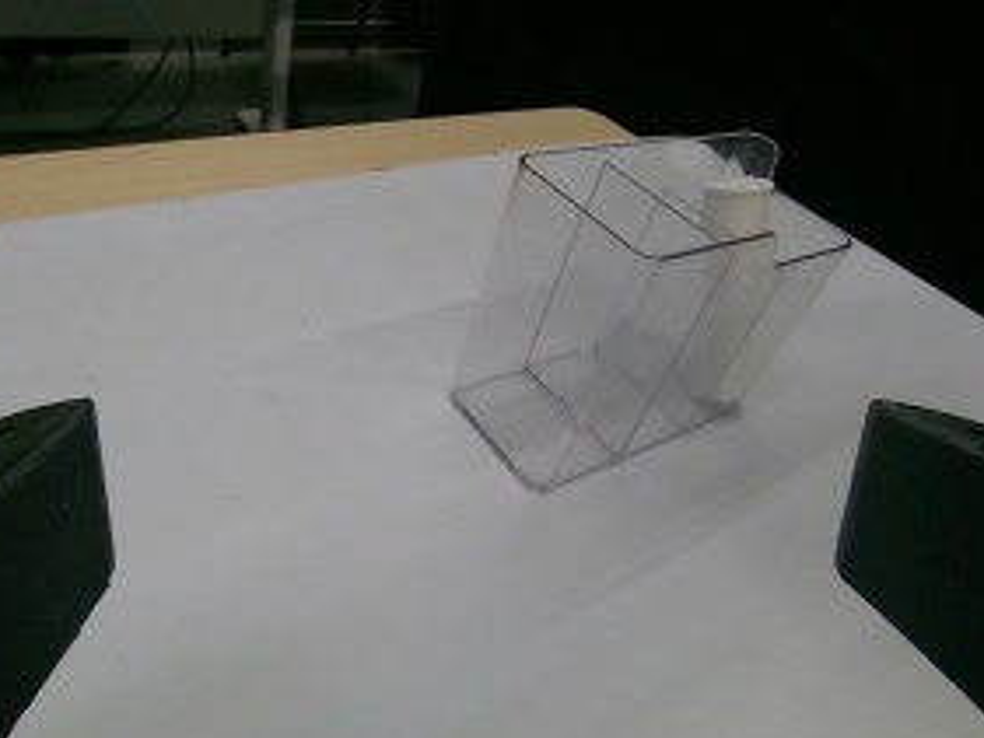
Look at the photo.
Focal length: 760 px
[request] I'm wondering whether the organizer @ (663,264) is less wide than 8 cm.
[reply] no
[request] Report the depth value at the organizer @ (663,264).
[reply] Approximately 21.2 cm.
